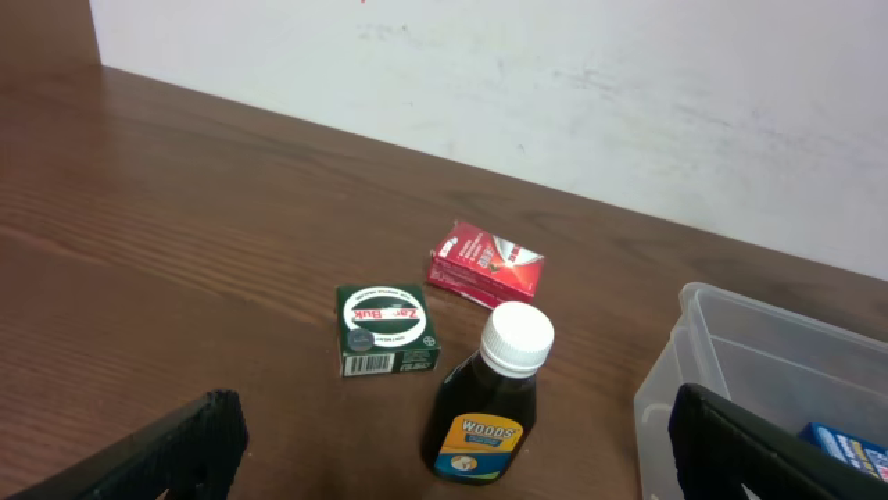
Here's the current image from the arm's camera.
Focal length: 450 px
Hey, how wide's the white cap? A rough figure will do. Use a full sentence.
Edge to edge, the white cap spans 3 centimetres.
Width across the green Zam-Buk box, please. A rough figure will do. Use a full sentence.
Width-wise, the green Zam-Buk box comes in at 6 centimetres.
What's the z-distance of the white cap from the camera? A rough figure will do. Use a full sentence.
From the lens, the white cap is about 19 centimetres away.
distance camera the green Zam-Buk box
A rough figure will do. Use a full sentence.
From the viewpoint of this photo, the green Zam-Buk box is 29 centimetres away.
